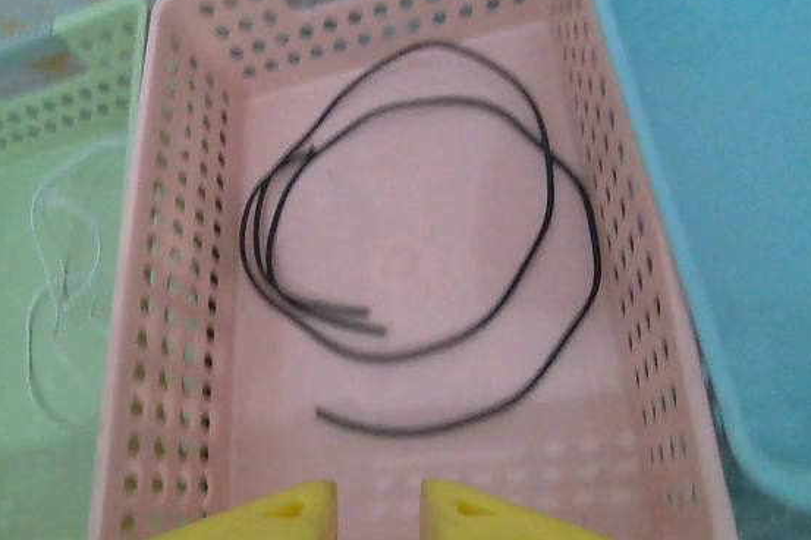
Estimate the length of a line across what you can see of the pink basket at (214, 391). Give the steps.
Real size ≈ 21.6 cm
Edges: (125, 237), (673, 270)
Size in pixels = √((673 - 125)² + (270 - 237)²) = 549 px
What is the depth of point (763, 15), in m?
0.280
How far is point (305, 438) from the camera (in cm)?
28.0
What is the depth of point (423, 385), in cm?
27.1
